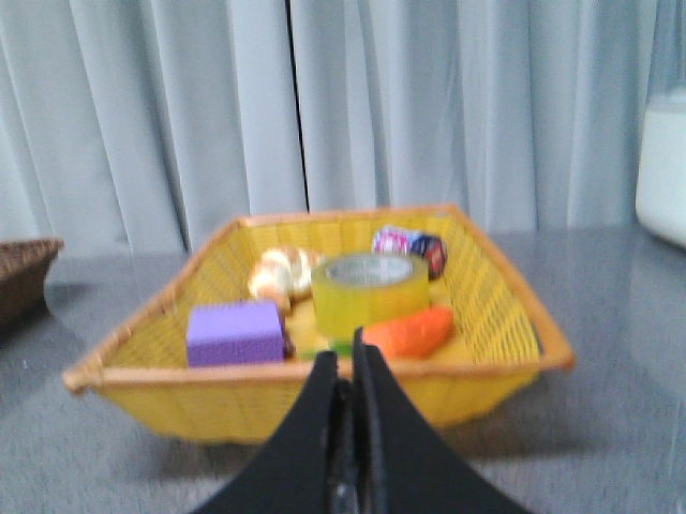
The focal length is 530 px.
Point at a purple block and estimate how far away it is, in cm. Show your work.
Pixel: (229, 332)
Edge pixels: (188, 336), (282, 330)
Apparent size = √((282 - 188)² + (336 - 330)²) = 94 px
Actual size ≈ 6.0 cm
Distance from the camera = focal length · actual size / apparent size = 530 · 6.0 / 94 = 33.8 cm
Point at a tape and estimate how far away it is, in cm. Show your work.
Pixel: (360, 289)
Edge pixels: (313, 302), (428, 286)
Apparent size = √((428 - 313)² + (302 - 286)²) = 116 px
Actual size ≈ 10.4 cm
Distance from the camera = focal length · actual size / apparent size = 530 · 10.4 / 116 = 47.5 cm
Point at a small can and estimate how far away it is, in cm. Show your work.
Pixel: (391, 240)
Edge pixels: (378, 231), (445, 262)
Apparent size = √((445 - 378)² + (262 - 231)²) = 74 px
Actual size ≈ 8.8 cm
Distance from the camera = focal length · actual size / apparent size = 530 · 8.8 / 74 = 63.0 cm
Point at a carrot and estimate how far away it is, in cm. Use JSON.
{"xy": [415, 334], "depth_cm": 39.5}
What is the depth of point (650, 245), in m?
0.679
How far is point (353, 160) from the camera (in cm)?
78.2
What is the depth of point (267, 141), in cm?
76.7
